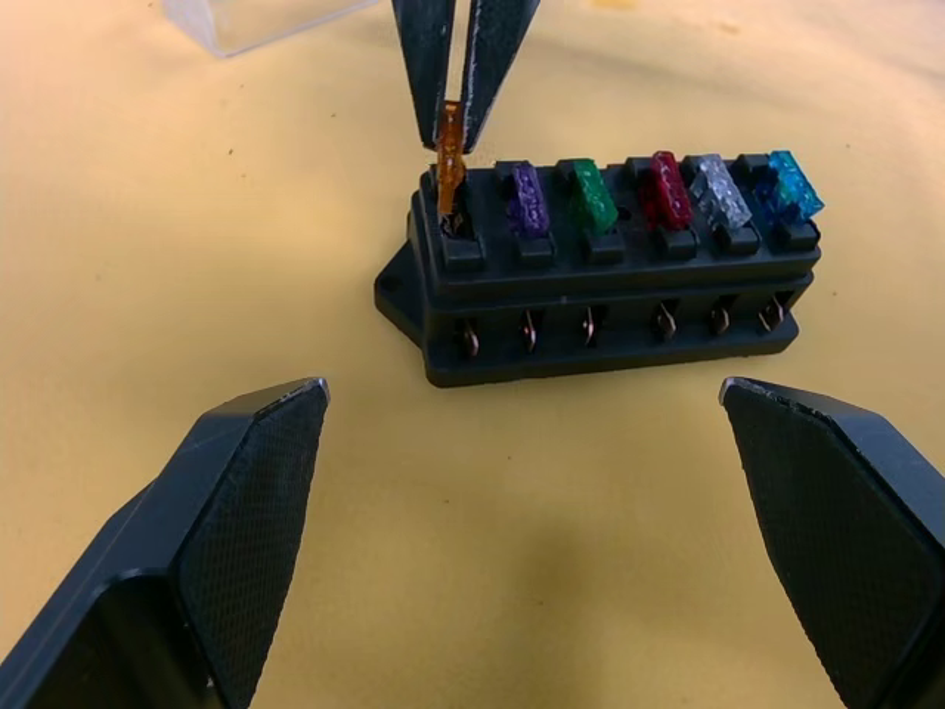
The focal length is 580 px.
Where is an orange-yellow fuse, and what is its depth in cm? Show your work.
Pixel: (452, 157)
Opposite edges: (451, 101), (451, 216)
Size in the image = 216 - 101 = 115 px
Physical size ≈ 2.4 cm
Depth = focal length · physical size / size in the image = 580 · 2.4 / 115 = 12.1 cm
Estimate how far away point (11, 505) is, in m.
0.12
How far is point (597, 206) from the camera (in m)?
0.12
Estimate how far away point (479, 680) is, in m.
0.10
